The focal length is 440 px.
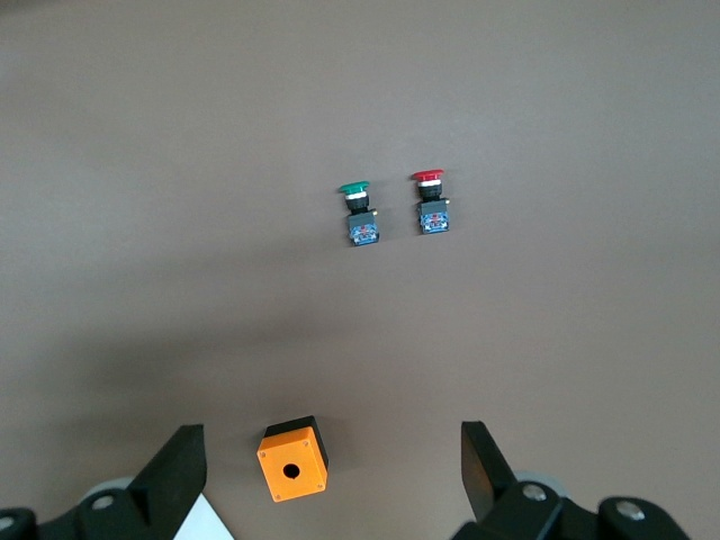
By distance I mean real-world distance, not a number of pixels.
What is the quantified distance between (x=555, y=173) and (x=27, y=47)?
2.252ft

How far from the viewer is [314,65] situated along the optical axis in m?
0.541

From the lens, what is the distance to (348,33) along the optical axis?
0.534 m

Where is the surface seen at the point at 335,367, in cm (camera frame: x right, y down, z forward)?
(-3.8, 13.5, 61.5)

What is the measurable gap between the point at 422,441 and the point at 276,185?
41.9 centimetres

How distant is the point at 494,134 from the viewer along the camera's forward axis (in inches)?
21.84

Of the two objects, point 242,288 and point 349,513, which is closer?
point 242,288

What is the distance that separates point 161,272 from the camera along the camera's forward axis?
592 millimetres

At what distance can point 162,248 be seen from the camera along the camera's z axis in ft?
1.922

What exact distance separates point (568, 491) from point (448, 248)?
1.367ft

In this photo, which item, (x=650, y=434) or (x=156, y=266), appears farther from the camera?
(x=650, y=434)

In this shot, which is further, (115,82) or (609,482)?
(609,482)

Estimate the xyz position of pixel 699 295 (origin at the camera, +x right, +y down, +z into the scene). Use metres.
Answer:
(0.462, 0.032, 0.592)

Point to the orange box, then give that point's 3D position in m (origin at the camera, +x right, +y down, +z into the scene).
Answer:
(294, 457), at (-0.091, 0.246, 0.575)

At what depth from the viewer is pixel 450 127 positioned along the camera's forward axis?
554mm

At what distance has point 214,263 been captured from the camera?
0.589m

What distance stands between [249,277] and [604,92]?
1.699 feet

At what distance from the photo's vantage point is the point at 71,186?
571 mm
